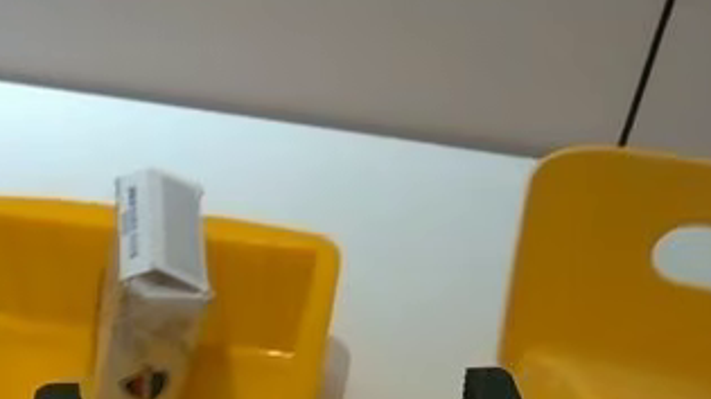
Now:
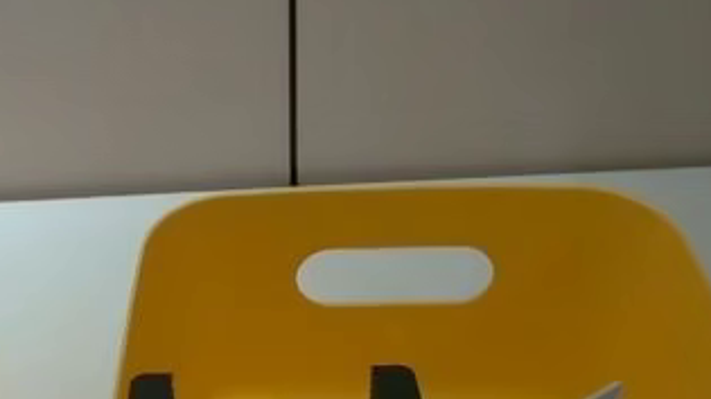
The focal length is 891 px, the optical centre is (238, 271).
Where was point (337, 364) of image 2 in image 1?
[673, 346]
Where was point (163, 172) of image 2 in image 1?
[491, 129]
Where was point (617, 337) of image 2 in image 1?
out of view
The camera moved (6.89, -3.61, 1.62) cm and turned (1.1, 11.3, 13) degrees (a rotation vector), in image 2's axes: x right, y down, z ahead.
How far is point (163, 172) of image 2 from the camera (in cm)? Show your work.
Same point in image 1: (491, 129)
Lens distortion: small
Without the rotation = (491, 129) rotated by (-1.1, -11.3, -13) degrees = (275, 119)
Disparity in x = 275 - 163 = 112 px
Pixels from centre = 275 - 238 = 37 px
Depth = (focal length · move right - pixels from centre · move ahead) / disparity = (891 · 6.89 - 37 · 1.62) / 112 = (6138.99 - 59.94) / 112 = 6079.05 / 112 = 54.3 cm
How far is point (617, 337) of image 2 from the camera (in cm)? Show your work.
Same point in image 1: out of view, so can't triangulate
Estimated depth ≈ 37.5 cm
